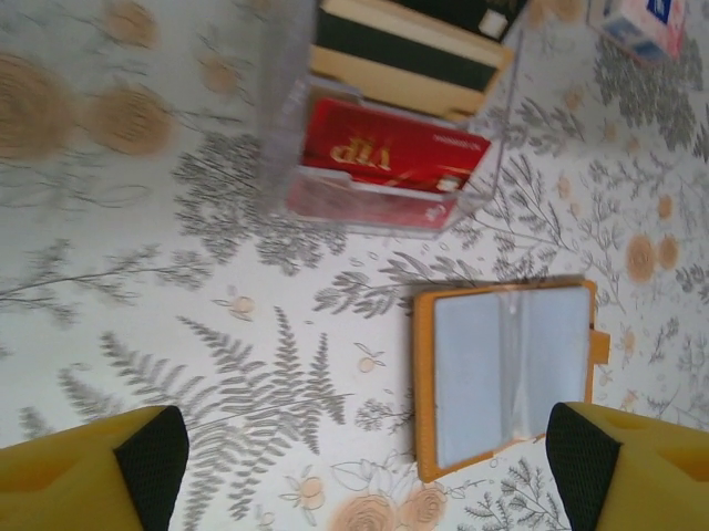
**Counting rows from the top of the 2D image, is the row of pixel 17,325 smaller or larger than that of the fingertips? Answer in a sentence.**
The row number is smaller for pixel 17,325.

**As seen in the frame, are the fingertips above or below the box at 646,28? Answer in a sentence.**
In the frame, the fingertips are below the box at 646,28.

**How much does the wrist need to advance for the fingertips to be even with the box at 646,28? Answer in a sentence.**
Moving straight along its axis, the tool tip reaches the level of the box at 646,28 after 27.0 centimeters.

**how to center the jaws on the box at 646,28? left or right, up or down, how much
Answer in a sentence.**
To line the gripper up with the box at 646,28, it should move 19.7 centimeters to the right and 9.1 centimeters up.

